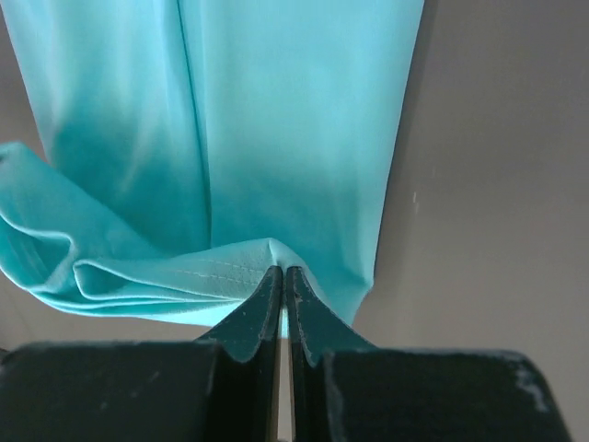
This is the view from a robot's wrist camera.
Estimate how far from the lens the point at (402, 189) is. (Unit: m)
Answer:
0.176 meters
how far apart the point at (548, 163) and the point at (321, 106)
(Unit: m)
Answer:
0.100 meters
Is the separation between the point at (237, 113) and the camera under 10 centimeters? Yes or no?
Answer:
no
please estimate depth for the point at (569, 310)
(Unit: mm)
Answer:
176 millimeters
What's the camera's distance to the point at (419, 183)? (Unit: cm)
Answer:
17.1 centimeters
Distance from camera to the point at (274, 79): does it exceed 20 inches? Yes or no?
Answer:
no
